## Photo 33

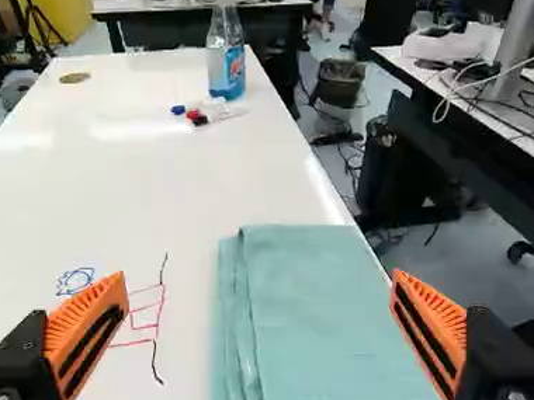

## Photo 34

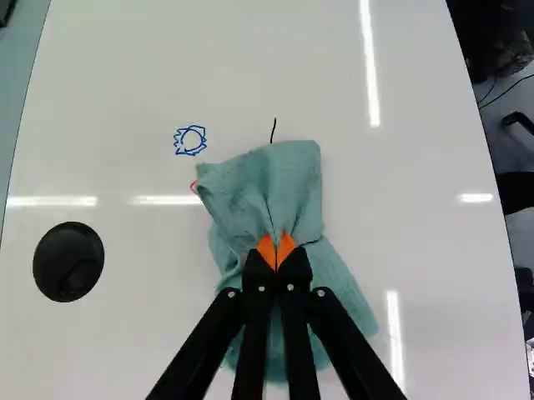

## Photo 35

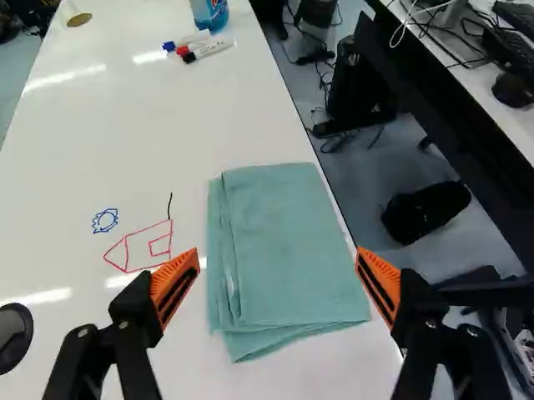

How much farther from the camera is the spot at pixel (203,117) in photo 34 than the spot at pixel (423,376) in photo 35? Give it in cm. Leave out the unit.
16.6
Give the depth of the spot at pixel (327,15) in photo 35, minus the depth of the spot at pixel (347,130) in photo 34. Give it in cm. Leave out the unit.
119.0
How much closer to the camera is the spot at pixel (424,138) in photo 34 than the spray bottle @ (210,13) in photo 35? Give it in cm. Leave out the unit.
22.4
